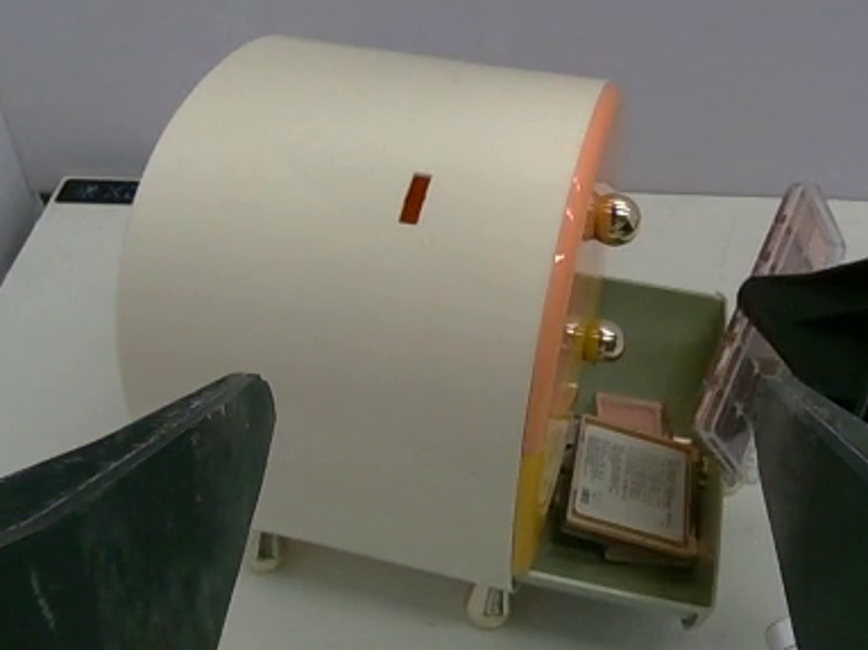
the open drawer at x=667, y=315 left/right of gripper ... right
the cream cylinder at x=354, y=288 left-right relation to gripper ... left
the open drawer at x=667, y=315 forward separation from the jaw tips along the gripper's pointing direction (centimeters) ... 25.2
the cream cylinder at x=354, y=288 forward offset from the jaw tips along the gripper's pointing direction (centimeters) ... 12.5
